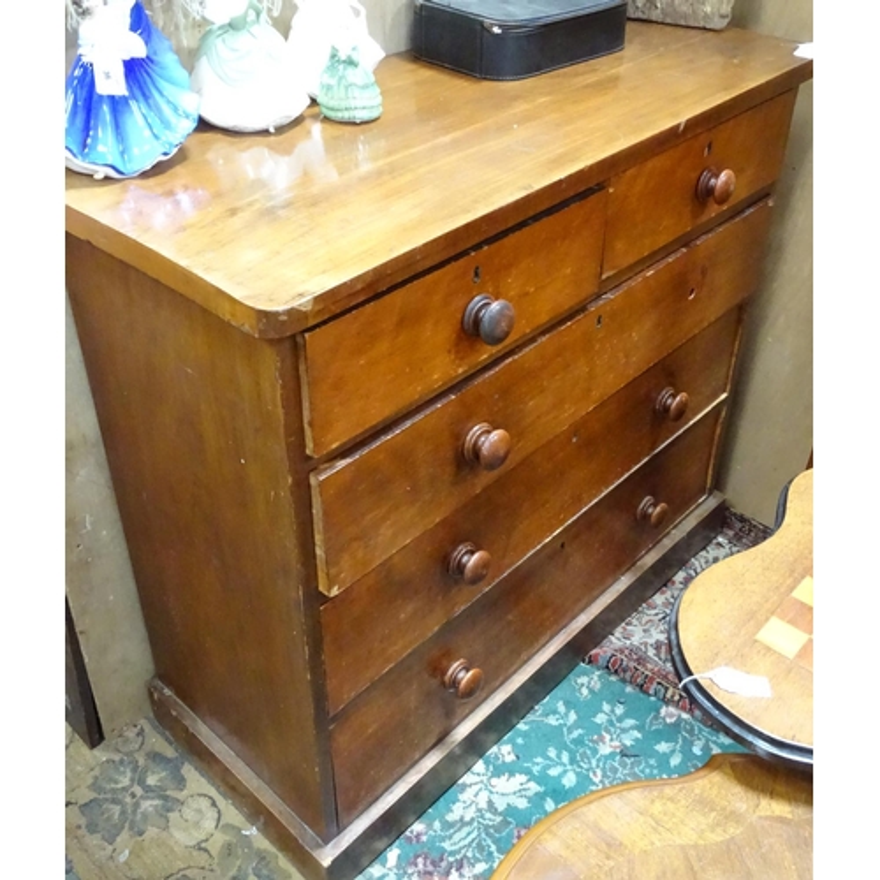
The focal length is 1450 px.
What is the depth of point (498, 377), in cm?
198.4
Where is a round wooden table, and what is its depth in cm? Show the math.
Pixel: (757, 636)
Edges: (750, 748), (796, 477)
Size in the image = √((796 - 750)² + (748 - 477)²) = 275 px
Real size ≈ 36.8 cm
Depth = focal length × real size / size in the image = 1450 × 36.8 / 275 = 194.0 cm
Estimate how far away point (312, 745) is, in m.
2.083
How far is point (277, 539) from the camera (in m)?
1.870
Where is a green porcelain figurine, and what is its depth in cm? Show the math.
Pixel: (349, 88)
Edges: (335, 46), (359, 120)
Size in the image = √((359 - 335)² + (120 - 46)²) = 78 px
Real size ≈ 10.8 cm
Depth = focal length × real size / size in the image = 1450 × 10.8 / 78 = 200.8 cm
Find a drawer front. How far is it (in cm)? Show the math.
Pixel: (523, 400)
Edges: (319, 548), (766, 227)
Size in the image = √((766 - 319)² + (548 - 227)²) = 550 px
Real size ≈ 78.2 cm
Depth = focal length × real size / size in the image = 1450 × 78.2 / 550 = 206.2 cm
